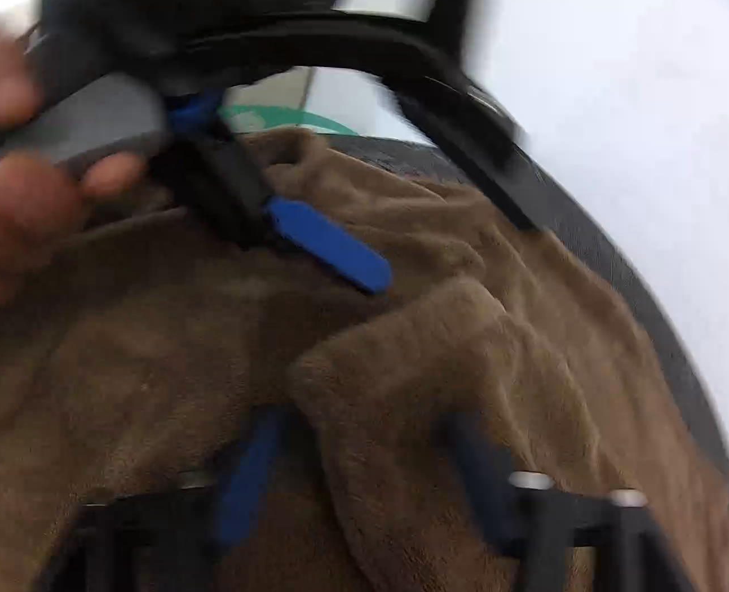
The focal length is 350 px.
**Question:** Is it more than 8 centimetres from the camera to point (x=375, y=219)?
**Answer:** Yes.

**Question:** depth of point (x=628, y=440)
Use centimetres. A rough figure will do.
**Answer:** 16

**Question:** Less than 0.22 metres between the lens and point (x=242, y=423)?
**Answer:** Yes.

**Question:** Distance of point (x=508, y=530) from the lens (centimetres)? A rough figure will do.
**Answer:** 5

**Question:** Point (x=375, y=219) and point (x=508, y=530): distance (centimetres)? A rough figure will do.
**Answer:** 17

